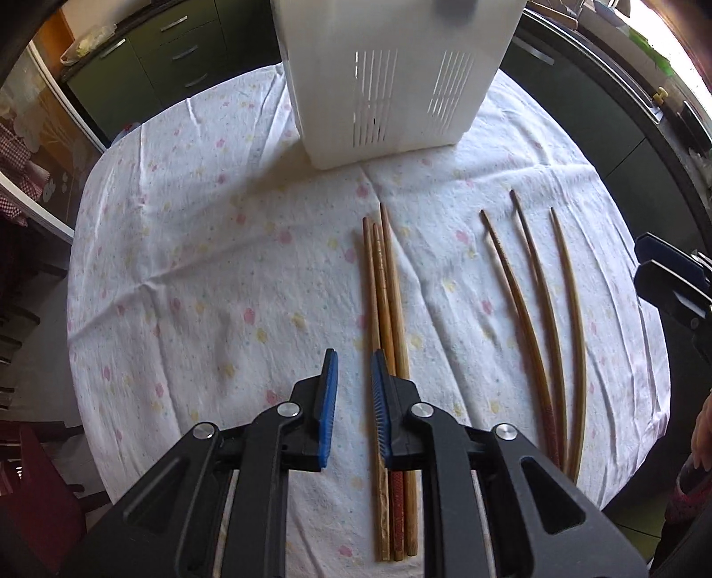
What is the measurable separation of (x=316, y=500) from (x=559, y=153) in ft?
1.241

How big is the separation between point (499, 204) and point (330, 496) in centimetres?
23.2

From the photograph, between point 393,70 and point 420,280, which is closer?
point 393,70

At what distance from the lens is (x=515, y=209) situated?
0.182 m

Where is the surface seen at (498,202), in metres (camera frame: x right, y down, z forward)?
(0.112, -0.069, 0.183)

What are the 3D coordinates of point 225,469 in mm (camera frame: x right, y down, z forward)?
(-37, 52, 61)

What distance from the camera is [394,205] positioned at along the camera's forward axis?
0.179 meters

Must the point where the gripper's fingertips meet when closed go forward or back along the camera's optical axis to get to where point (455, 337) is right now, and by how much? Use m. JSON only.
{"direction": "forward", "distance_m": 0.024}

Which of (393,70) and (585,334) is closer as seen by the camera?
(393,70)

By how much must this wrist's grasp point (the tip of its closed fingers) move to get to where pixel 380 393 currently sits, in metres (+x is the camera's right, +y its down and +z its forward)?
(0.009, 0.001, -0.040)

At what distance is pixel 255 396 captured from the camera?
0.144 meters

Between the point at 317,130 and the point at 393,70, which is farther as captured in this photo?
the point at 317,130

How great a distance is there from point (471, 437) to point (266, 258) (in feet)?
0.486

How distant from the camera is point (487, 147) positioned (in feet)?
0.655

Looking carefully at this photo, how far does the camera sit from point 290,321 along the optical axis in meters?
0.156

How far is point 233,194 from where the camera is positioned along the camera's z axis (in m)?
0.181

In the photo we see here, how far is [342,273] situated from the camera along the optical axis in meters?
0.165

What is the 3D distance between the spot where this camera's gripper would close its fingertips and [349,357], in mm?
21

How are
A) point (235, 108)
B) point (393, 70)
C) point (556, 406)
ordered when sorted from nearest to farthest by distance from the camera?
1. point (393, 70)
2. point (556, 406)
3. point (235, 108)

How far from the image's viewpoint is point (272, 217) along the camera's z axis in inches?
6.88

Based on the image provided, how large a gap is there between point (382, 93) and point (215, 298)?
0.163 m

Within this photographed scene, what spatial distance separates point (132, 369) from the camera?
144 millimetres

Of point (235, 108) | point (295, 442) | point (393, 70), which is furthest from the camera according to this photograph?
point (235, 108)

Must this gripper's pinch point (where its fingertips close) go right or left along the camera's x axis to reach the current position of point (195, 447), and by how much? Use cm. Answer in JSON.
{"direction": "left", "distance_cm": 4.4}

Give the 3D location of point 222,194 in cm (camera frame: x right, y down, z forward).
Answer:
(-9.9, -7.4, 18.1)

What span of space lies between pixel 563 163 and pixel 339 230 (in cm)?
25.1

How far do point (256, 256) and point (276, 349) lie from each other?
0.061 meters
